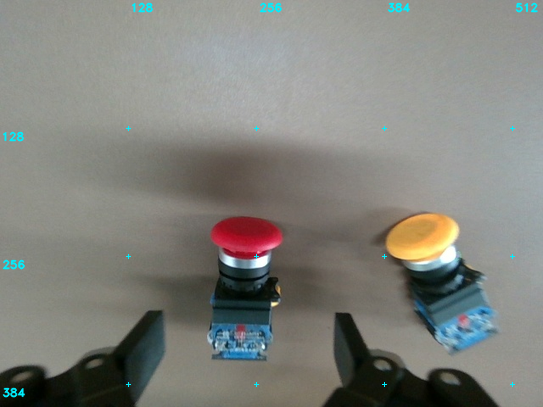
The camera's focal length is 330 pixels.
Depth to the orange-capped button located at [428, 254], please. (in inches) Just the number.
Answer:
7.0
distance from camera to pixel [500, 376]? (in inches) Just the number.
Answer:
9.4
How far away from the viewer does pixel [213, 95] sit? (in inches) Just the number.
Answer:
7.1
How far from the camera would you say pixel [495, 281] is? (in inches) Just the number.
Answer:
8.6
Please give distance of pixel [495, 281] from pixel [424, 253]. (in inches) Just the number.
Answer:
3.2
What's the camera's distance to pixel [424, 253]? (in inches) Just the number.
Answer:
7.0
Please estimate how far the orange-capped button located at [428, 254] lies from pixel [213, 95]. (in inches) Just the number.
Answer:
5.7
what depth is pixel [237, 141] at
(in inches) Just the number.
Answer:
7.4
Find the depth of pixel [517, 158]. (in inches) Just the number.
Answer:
7.8
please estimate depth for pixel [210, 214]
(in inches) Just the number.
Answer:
7.7
